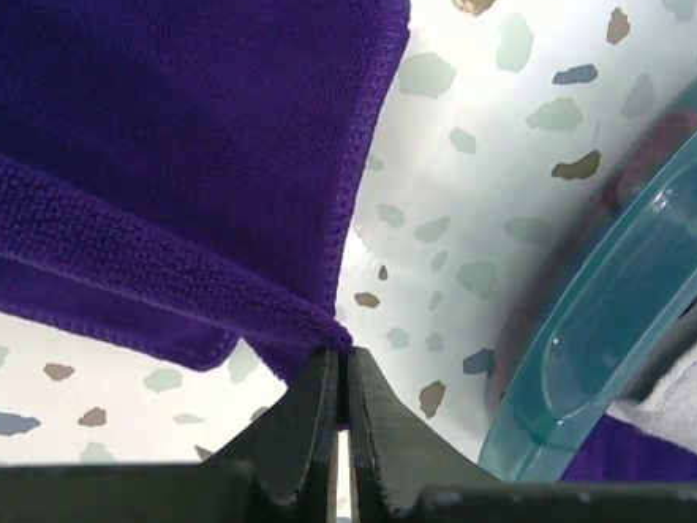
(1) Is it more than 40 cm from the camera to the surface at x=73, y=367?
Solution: no
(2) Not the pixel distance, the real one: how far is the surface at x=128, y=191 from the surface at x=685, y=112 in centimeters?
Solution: around 18.6 cm
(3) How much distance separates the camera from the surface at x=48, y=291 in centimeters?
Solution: around 19.5 cm
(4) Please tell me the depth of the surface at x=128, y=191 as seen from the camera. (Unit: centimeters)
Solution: around 17.6 cm
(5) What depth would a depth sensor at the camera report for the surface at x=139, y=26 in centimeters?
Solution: around 17.1 cm
